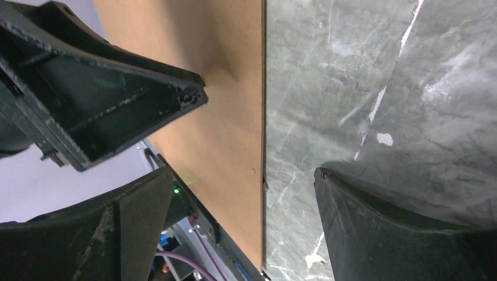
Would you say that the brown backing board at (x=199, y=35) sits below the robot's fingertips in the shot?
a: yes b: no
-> b
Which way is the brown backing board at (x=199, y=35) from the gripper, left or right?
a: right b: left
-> b
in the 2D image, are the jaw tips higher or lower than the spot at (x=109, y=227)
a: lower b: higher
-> b
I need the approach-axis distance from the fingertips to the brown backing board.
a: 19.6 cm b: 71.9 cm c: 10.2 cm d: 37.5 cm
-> c
